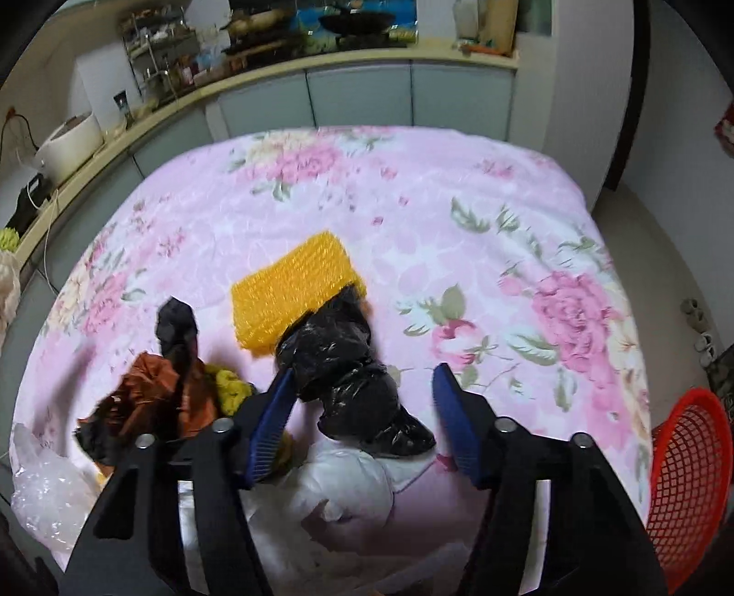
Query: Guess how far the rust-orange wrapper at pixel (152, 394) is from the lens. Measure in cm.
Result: Approx. 8.1 cm
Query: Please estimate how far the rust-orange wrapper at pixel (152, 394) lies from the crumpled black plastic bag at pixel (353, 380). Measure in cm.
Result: Approx. 8.1 cm
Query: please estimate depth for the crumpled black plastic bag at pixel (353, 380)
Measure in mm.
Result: Approx. 106 mm
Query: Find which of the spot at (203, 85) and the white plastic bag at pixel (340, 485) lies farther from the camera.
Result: The spot at (203, 85)
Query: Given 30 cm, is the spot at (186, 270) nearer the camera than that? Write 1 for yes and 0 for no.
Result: 1
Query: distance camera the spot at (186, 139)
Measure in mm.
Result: Approx. 749 mm
